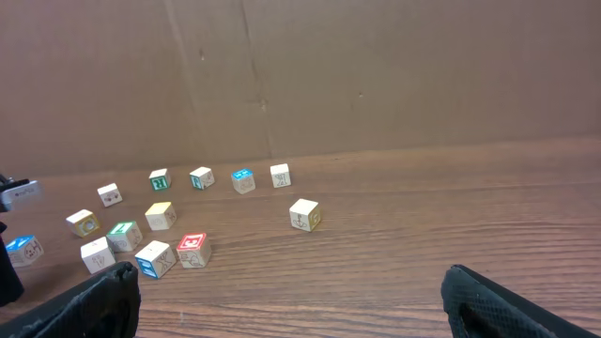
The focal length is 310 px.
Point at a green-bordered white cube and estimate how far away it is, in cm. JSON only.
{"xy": [124, 236], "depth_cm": 41.8}
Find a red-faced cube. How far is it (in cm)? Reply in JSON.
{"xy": [194, 245], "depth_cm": 36.9}
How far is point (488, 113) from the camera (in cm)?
56.0
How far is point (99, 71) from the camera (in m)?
0.639
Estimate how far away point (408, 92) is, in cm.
56.4
